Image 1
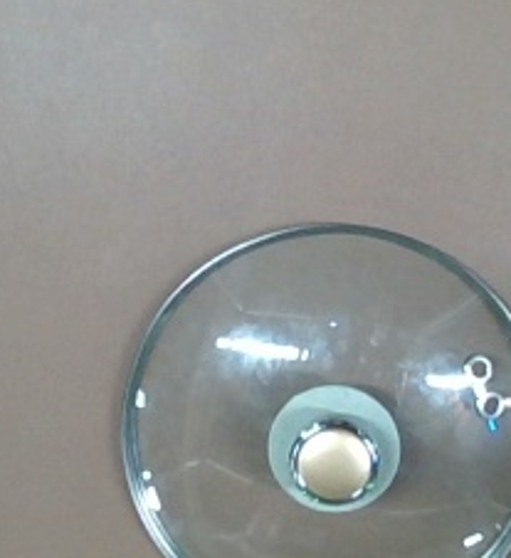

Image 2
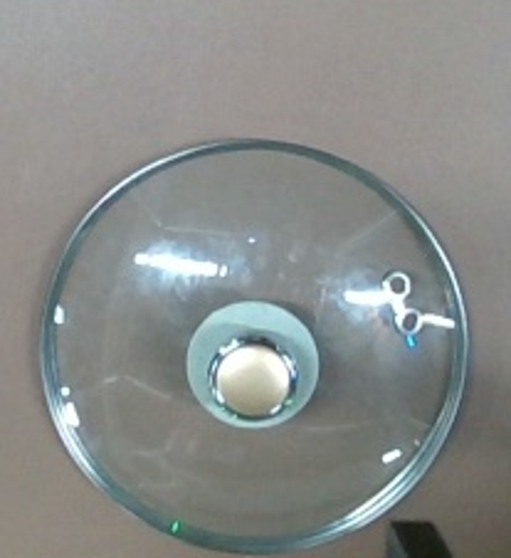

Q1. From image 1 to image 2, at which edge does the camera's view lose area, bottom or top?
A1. top

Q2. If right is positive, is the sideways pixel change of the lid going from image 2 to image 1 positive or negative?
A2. positive

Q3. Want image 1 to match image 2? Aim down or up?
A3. down

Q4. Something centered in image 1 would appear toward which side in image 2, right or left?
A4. left

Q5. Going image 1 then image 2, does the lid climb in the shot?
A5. yes

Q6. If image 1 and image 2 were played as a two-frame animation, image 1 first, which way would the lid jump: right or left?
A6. left

